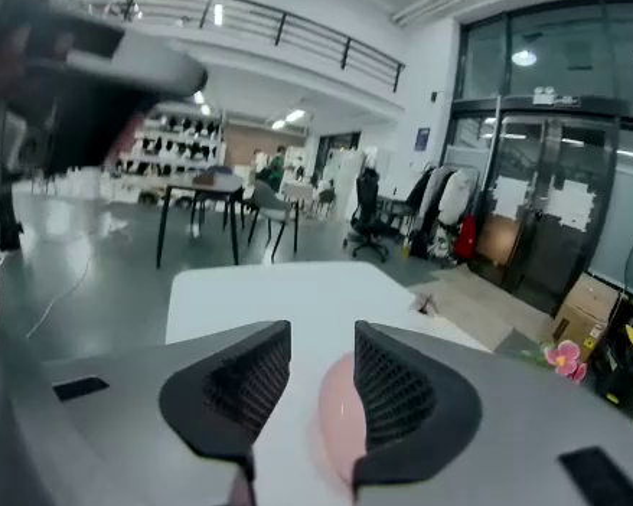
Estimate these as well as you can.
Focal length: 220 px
The depth of the spot at x=457, y=265 is 3.4 metres.
Seen from the camera, the spot at x=160, y=320 lies at a depth of 1.4 metres.
The vector from the spot at x=157, y=306 to the spot at x=457, y=265 has a length of 4.1 metres.
A string stretched from the spot at x=433, y=136 to the spot at x=462, y=241 would measure 2.1 metres.
Of the spot at x=462, y=241 and the spot at x=157, y=306, nearest the camera position is the spot at x=157, y=306.
The vector from the spot at x=160, y=320 to the spot at x=319, y=54 has a length of 4.7 metres.
The photo places the spot at x=214, y=55 at a depth of 2.4 metres.
Judging by eye, the spot at x=433, y=136 is 3.4 metres from the camera.
